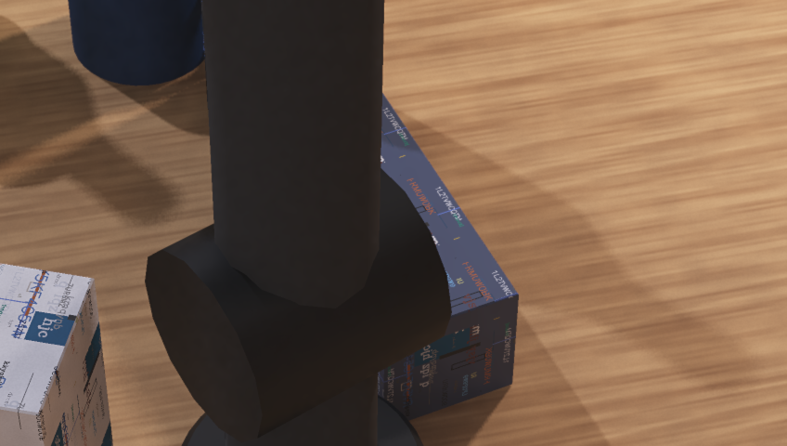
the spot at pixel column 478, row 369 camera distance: 1194 millimeters
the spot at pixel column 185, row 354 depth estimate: 1049 millimeters
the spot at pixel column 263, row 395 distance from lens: 996 millimeters
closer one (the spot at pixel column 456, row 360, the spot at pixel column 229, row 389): The spot at pixel column 229, row 389
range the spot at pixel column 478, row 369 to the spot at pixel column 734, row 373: 135 millimeters
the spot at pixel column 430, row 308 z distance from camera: 1033 millimeters
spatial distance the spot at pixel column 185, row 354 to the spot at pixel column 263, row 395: 65 millimeters
